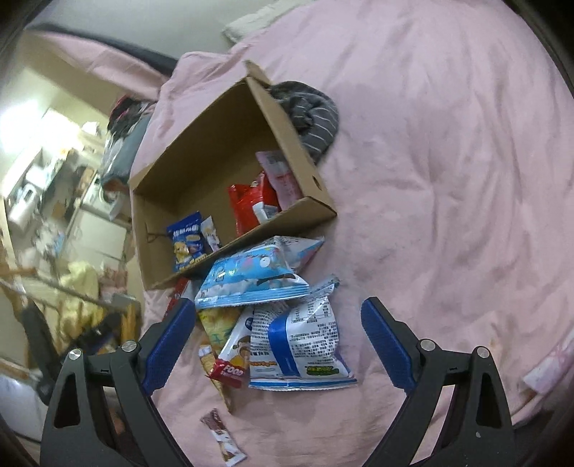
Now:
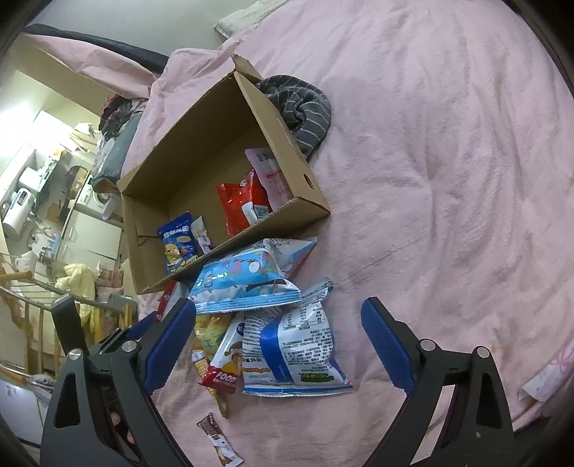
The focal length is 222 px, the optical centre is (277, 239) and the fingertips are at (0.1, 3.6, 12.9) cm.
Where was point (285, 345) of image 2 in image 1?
[293, 337]
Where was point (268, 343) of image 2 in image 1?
[276, 335]
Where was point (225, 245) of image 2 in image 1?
[237, 241]
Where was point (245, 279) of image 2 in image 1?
[256, 273]
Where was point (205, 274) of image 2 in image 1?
[216, 270]
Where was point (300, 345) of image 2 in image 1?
[307, 338]
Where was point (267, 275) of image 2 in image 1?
[277, 270]
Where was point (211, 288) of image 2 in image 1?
[222, 282]
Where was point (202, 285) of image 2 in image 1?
[214, 279]
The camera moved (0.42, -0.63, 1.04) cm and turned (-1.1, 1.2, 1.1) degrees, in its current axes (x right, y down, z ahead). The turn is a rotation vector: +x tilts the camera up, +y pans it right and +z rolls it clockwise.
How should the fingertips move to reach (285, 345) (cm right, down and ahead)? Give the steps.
In image 1: (293, 337)
Lens distortion: too large to triangulate
Depth by eye ~ 16.2 cm
Right of the camera ~ 0.6 cm
Down from the camera ~ 8.4 cm
From the fingertips = (right, down, depth) - fingertips = (0.6, 8.4, 16.2) - (0.1, 3.6, 12.9) = (0.5, 4.8, 3.3) cm
Between the fingers? no
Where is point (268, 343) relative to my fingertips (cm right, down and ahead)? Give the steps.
In image 1: (276, 335)
Lens distortion: too large to triangulate
Depth by eye ~ 16.7 cm
Right of the camera ~ -0.8 cm
Down from the camera ~ 8.5 cm
From the fingertips = (right, down, depth) - fingertips = (-0.8, 8.5, 16.7) - (0.1, 3.6, 12.9) = (-0.9, 4.9, 3.8) cm
Between the fingers? no
